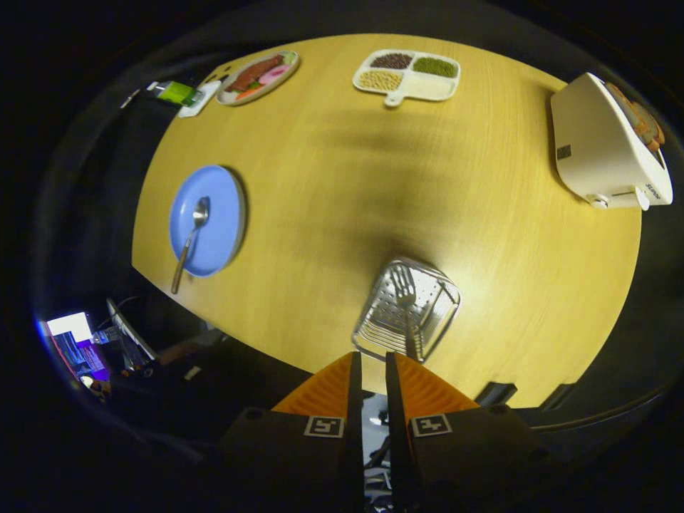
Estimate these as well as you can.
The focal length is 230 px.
What is the depth separation between the spot at pixel (474, 345) and the spot at pixel (330, 356), the farther of the two? (in mm)
About 66 mm further away.
What's the camera's distance to the table at (354, 164)? (in mm)
Looks like 285 mm.
Work out whether the spot at pixel (298, 347) or the spot at pixel (452, 177) is the more distant one.
Farther: the spot at pixel (298, 347)
